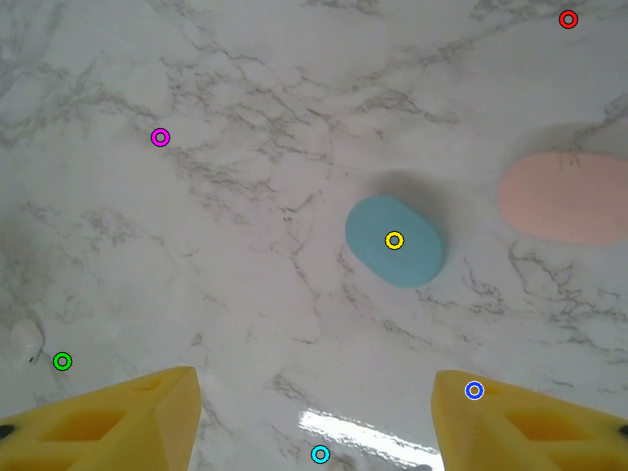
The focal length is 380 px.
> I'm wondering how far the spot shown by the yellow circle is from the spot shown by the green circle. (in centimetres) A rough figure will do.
41 centimeters.
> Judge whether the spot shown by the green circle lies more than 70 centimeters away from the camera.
No.
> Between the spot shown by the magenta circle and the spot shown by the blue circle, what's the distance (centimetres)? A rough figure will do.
34 centimeters.
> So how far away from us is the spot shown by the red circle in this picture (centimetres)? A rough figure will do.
19 centimeters.
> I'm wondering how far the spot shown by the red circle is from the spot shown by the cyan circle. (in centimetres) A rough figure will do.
30 centimeters.
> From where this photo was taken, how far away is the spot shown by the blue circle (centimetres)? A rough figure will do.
8 centimeters.
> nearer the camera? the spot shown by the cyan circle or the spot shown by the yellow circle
The spot shown by the yellow circle.
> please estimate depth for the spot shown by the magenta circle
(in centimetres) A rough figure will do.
34 centimeters.
